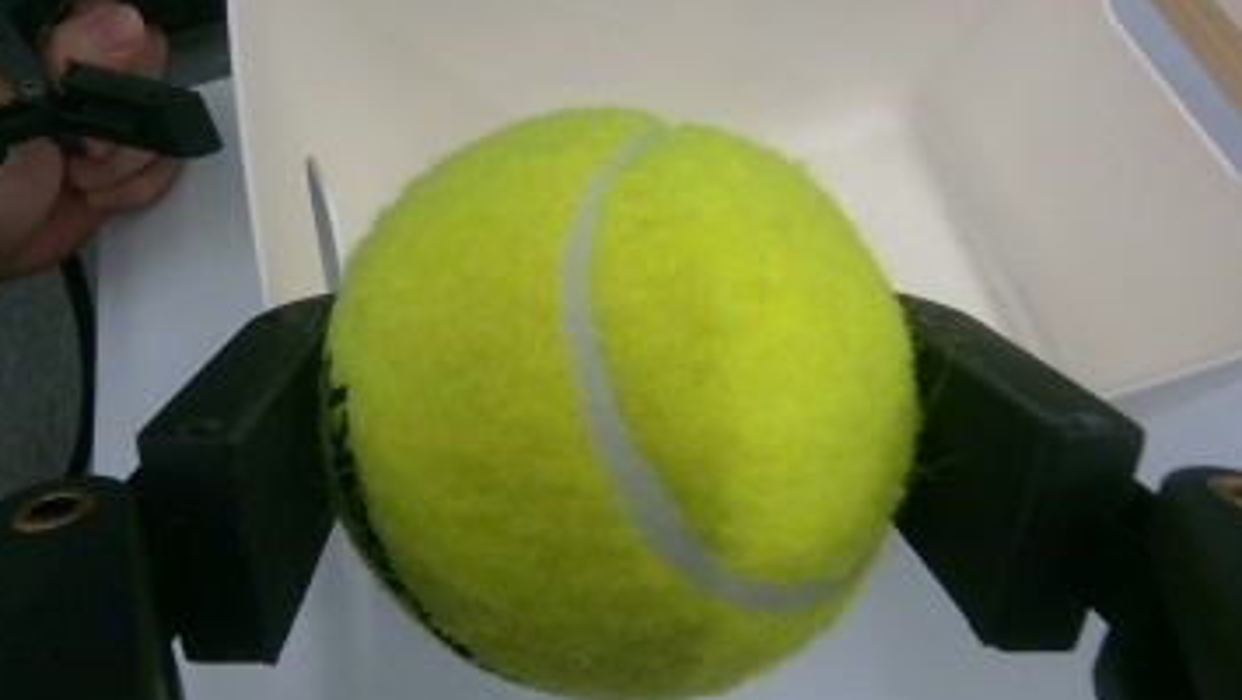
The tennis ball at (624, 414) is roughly 62 mm across.
